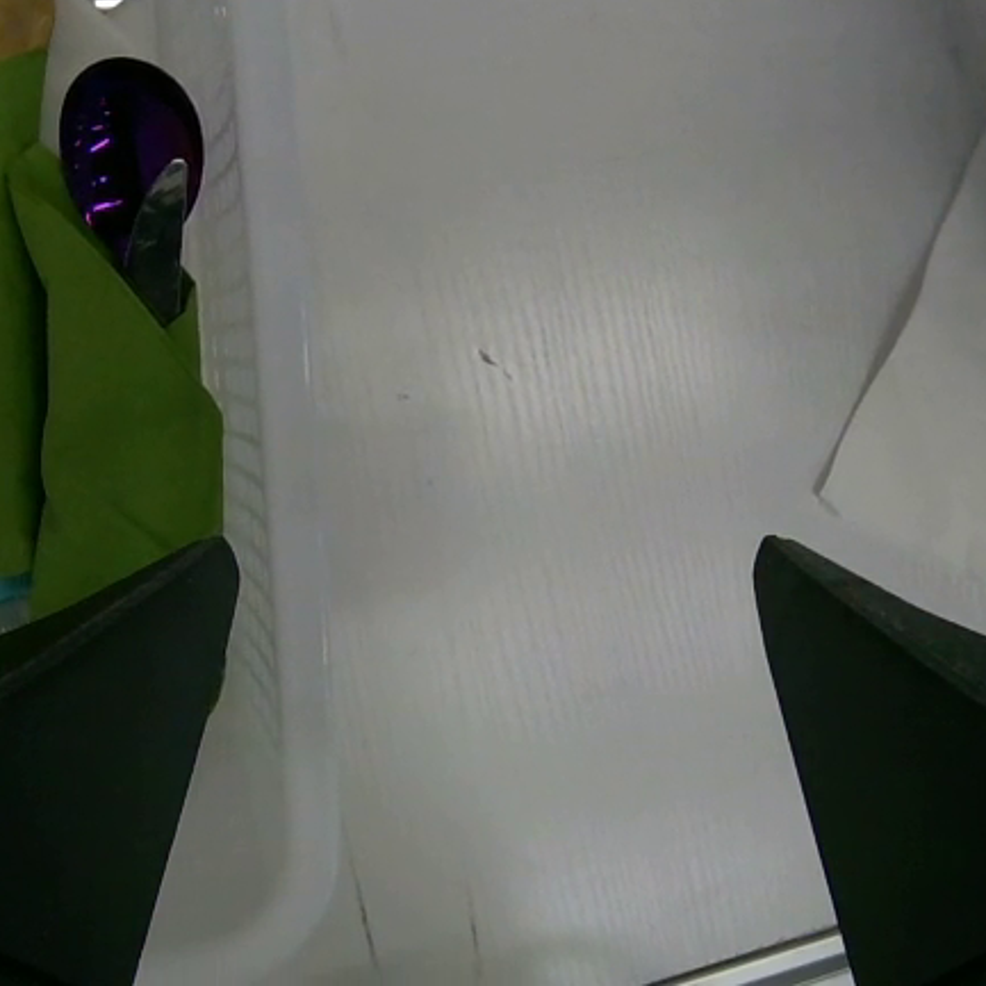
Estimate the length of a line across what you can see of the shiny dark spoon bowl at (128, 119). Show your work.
True size ≈ 4.2 cm
Edges: (71, 191), (189, 101)
Apparent size = √((189 − 71)² + (191 − 101)²) = 148 px
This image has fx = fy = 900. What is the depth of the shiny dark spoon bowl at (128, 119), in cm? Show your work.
Distance from the camera = focal length × true size / apparent size = 900 × 4.2 / 148 = 25.5 cm
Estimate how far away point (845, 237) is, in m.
0.348
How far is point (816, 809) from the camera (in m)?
0.122
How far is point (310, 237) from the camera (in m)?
0.309
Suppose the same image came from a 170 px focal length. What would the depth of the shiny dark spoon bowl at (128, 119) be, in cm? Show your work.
Distance from the camera = focal length × true size / apparent size = 170 × 4.2 / 148 = 4.8 cm
